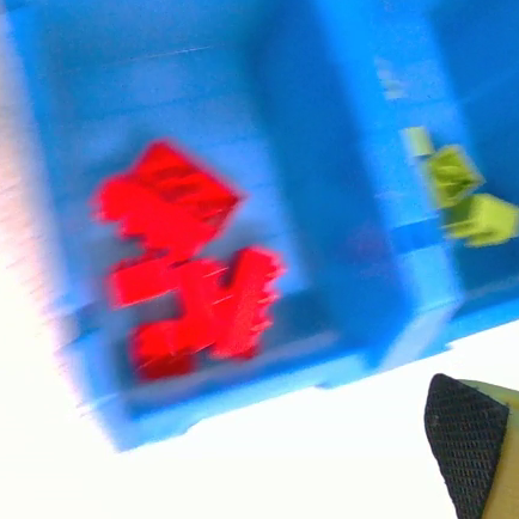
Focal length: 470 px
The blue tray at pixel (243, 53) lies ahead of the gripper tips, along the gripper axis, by 26 centimeters.
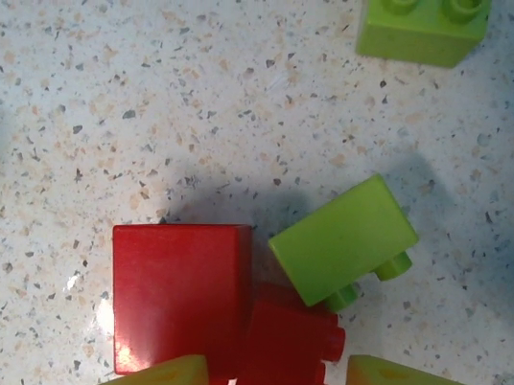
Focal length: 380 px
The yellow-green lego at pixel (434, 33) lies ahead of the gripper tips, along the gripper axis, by 4 centimeters.
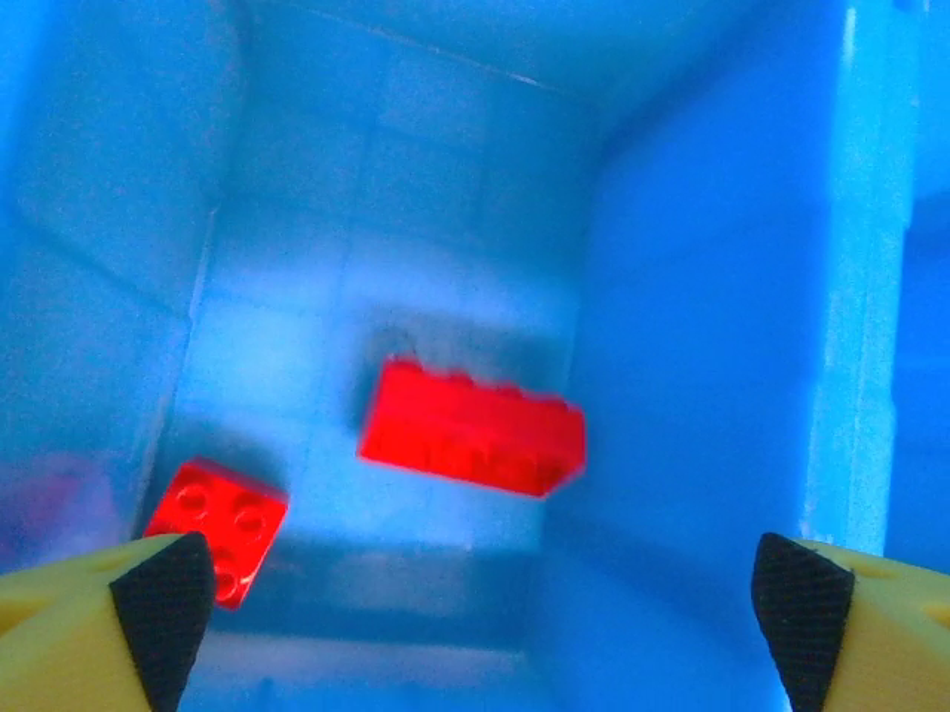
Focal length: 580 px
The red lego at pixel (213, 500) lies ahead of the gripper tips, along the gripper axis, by 5 centimeters.
